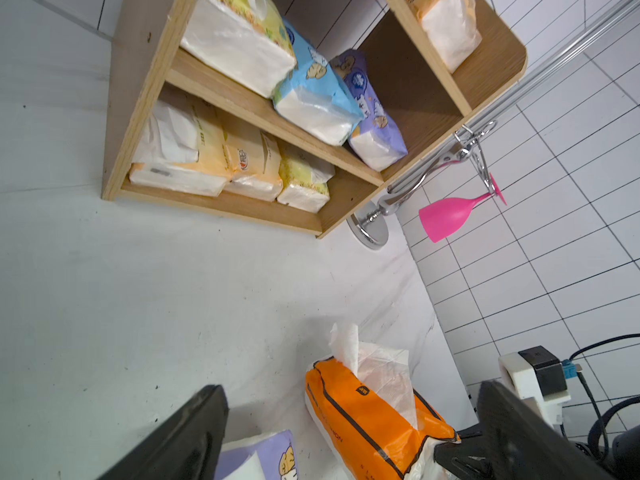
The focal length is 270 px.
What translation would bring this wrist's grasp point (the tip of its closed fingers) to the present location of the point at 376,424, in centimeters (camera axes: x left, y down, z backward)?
(-4.6, 11.6, -16.0)

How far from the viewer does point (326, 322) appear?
0.440 m

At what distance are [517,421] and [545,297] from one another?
29.24 inches

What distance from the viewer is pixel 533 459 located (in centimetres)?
6.1

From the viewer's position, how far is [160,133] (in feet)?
0.925

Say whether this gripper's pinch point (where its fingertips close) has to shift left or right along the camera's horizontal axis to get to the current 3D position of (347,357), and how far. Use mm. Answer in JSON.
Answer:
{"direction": "right", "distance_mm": 25}

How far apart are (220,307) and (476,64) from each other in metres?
0.437

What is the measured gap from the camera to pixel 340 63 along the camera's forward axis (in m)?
0.377

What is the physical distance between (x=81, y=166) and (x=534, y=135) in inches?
36.13

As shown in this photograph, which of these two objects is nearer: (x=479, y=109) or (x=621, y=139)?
(x=479, y=109)

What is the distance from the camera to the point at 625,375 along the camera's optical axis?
49.4cm

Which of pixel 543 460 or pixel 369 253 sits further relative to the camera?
pixel 369 253

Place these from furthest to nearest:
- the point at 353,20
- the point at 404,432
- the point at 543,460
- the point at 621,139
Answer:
the point at 621,139 → the point at 353,20 → the point at 404,432 → the point at 543,460

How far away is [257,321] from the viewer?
360mm

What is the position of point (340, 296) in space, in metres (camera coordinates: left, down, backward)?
(-0.041, 0.097, -0.492)

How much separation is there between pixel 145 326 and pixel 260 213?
0.667 feet

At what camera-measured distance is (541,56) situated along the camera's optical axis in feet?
2.080

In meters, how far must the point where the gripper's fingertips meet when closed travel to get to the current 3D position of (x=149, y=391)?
0.243

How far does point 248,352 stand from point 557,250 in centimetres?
72.4

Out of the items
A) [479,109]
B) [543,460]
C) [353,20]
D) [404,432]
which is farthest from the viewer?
[353,20]

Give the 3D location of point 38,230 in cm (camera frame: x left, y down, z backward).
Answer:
(24.8, -0.8, -26.4)

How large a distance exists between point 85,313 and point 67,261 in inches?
1.92

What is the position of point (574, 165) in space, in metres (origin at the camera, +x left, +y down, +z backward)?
(-0.620, -0.170, -0.598)

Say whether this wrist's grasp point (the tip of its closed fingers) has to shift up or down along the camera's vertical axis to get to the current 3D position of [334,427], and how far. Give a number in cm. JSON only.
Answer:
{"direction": "down", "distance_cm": 12.5}

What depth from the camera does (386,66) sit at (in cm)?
44.1

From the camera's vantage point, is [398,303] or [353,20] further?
[398,303]

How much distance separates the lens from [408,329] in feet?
1.946
